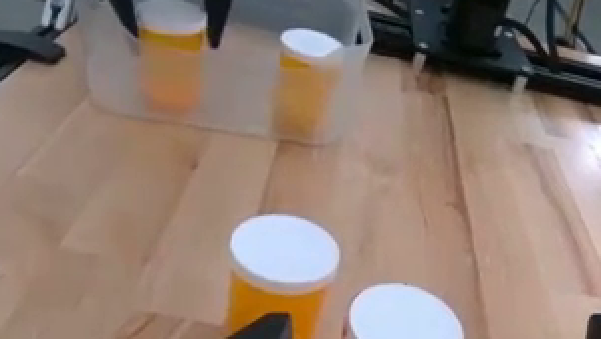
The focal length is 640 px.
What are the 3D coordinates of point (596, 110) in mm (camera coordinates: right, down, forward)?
(308, -63, 646)

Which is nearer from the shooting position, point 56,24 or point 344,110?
point 344,110

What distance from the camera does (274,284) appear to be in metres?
0.256

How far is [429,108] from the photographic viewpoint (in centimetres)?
57.6

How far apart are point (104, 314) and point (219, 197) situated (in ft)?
0.381

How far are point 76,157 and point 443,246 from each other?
0.235 meters

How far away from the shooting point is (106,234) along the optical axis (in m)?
0.364

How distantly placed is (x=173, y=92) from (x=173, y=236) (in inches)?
5.22

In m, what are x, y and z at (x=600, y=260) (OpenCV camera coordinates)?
(0.204, 0.061, 0.414)

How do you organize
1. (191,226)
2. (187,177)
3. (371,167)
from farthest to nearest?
1. (371,167)
2. (187,177)
3. (191,226)

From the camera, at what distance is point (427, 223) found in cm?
42.0

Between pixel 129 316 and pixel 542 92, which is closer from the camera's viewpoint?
pixel 129 316

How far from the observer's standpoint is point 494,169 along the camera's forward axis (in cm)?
50.1

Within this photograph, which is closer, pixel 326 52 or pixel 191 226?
pixel 191 226

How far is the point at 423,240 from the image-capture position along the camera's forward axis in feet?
1.324

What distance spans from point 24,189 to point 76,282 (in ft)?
0.279

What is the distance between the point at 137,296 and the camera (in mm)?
327

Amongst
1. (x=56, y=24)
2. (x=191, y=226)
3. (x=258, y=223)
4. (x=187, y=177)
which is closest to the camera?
(x=258, y=223)

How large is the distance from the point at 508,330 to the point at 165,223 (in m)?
0.203

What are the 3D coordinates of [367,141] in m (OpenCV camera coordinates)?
(0.054, -0.021, 0.504)

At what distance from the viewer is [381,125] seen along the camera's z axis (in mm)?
532

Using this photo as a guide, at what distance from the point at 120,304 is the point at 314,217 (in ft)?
0.438

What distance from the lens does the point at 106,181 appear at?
40.7 centimetres
